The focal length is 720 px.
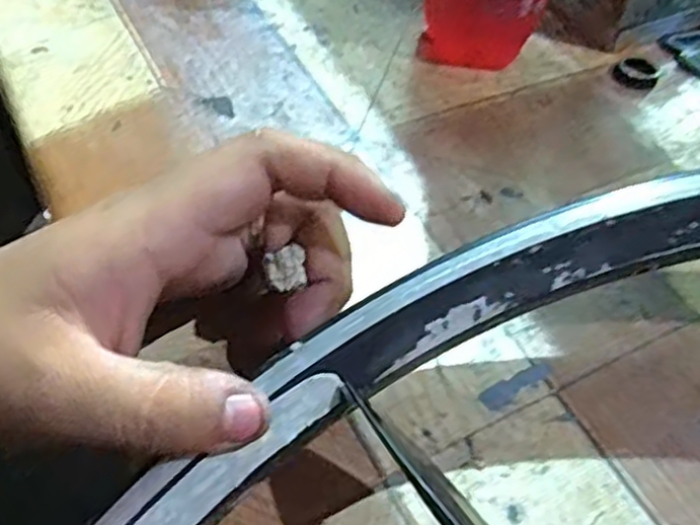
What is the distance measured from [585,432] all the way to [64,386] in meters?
0.15

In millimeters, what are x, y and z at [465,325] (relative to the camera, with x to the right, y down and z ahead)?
(31, 17, 195)

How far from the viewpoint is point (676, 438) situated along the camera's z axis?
0.709 ft

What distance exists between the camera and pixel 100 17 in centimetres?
34.7

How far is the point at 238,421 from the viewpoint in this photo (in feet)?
0.57

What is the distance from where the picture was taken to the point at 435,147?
29.7 centimetres

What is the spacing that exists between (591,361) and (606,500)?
0.05 metres

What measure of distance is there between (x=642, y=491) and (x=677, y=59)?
23.5 centimetres

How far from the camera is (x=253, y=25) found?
1.144 feet

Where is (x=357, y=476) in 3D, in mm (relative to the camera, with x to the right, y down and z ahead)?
(2, 61, 203)

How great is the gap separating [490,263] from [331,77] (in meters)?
0.16

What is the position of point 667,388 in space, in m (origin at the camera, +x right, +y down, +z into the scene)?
(0.101, 0.040, 0.228)

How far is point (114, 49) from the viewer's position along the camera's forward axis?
330mm

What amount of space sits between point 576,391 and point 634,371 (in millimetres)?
22

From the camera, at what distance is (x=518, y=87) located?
33.0 cm

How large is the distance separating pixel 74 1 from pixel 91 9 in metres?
0.01

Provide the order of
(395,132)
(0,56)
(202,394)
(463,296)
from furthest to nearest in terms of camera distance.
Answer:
(0,56) > (395,132) > (463,296) > (202,394)

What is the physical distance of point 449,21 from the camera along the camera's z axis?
322 mm

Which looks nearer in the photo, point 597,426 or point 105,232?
point 105,232

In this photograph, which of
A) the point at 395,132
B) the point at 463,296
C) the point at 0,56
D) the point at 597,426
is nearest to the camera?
the point at 463,296

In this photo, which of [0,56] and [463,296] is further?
[0,56]

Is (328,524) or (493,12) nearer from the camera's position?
(328,524)

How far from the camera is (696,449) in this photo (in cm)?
21.4
